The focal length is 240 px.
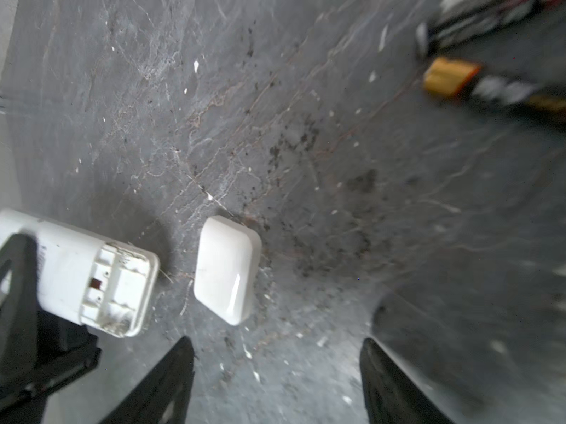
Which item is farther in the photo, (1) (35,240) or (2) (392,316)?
(1) (35,240)

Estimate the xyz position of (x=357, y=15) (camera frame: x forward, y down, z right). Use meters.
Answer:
(0.098, -0.076, 0.030)

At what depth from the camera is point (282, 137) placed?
0.397 ft

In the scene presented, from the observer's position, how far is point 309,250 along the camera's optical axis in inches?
4.63

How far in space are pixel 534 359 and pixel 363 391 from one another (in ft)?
0.182

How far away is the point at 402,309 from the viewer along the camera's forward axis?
0.098 m

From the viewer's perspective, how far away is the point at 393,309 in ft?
0.326

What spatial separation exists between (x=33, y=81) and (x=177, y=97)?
1.095 ft

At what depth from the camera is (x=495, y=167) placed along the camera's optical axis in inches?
3.14

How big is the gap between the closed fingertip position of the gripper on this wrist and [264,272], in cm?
4.4

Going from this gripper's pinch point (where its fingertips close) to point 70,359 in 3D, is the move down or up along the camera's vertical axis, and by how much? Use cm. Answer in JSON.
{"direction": "down", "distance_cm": 5.1}

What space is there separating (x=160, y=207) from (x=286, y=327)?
0.417 ft

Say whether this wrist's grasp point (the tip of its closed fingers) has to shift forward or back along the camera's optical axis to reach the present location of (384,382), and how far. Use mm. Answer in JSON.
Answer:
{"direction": "back", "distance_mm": 22}

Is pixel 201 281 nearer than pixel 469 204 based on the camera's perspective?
No

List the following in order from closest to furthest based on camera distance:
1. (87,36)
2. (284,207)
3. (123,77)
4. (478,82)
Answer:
(478,82) < (284,207) < (123,77) < (87,36)

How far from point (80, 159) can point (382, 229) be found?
1.030 ft

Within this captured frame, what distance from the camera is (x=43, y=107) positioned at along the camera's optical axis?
1.015 ft

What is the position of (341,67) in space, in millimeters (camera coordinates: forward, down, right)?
(103, -59, 25)

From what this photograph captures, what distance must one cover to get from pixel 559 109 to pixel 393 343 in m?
0.090

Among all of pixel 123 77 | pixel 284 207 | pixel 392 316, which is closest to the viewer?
pixel 392 316

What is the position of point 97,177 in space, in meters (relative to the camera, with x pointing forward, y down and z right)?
(0.239, -0.033, -0.190)

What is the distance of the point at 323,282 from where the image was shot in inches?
4.53

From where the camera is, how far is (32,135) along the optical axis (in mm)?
346

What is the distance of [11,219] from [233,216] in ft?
0.543

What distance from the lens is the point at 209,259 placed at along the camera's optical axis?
0.135 metres

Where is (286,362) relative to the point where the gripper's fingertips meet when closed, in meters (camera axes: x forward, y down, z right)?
(0.036, 0.027, 0.005)

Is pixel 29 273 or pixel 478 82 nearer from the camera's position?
pixel 478 82
